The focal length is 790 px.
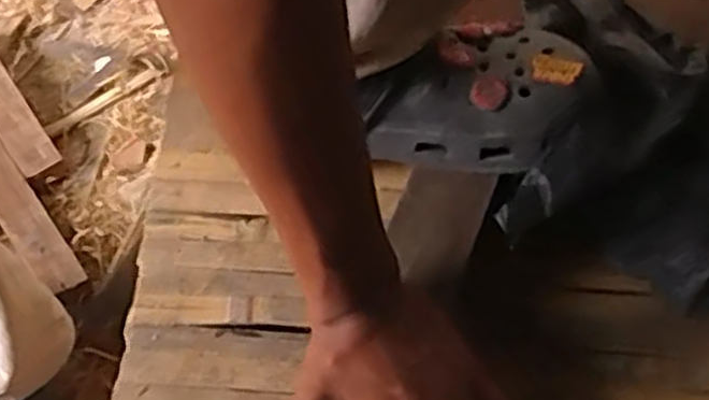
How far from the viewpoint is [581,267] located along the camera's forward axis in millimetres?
517

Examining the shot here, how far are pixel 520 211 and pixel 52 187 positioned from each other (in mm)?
778

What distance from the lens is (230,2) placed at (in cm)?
29.4

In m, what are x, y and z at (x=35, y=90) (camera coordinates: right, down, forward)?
(-0.481, -0.163, 1.184)

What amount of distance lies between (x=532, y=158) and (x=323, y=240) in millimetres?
175

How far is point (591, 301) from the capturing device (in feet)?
1.686

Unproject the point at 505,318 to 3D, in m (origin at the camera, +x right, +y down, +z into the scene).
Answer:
(0.098, 0.079, 0.524)

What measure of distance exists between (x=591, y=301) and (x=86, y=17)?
3.380 feet

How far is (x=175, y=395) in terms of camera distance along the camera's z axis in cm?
49.7

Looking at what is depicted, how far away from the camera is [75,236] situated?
3.332 ft

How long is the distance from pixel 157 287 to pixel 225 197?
0.272 ft

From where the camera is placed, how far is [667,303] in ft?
1.619

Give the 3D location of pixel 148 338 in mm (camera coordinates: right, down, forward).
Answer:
(-137, 92, 518)

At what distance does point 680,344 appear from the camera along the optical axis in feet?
1.618

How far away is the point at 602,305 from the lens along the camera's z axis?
512 mm

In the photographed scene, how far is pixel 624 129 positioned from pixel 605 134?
0.036ft

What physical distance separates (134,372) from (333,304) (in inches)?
6.71

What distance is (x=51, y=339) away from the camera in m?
0.830
